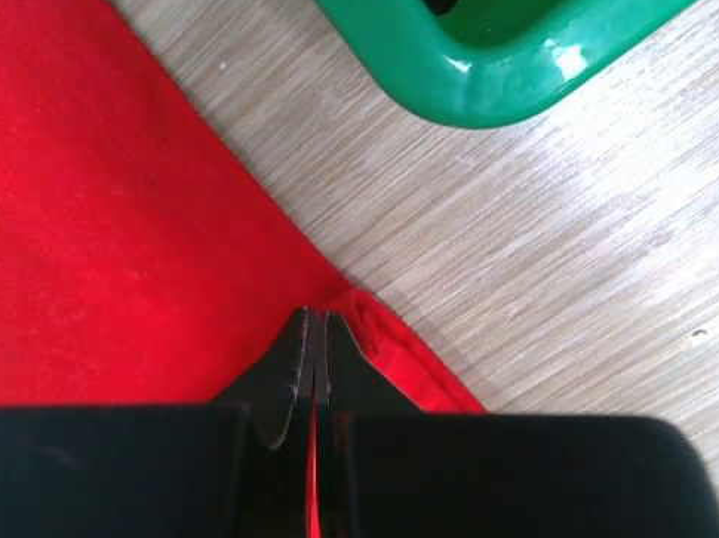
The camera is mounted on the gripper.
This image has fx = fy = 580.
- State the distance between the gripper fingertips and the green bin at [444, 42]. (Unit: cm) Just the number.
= 8.6
